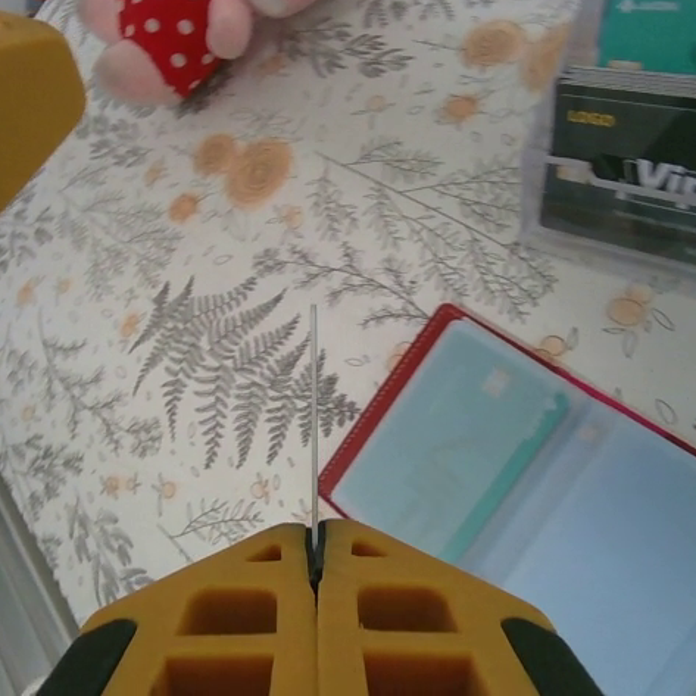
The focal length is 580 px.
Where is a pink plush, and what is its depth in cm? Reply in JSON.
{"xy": [169, 37], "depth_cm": 34.4}
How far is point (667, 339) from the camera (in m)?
0.218
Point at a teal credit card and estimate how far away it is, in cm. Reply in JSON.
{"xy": [480, 408], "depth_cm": 23.4}
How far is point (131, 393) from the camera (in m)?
0.341
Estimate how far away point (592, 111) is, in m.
0.206
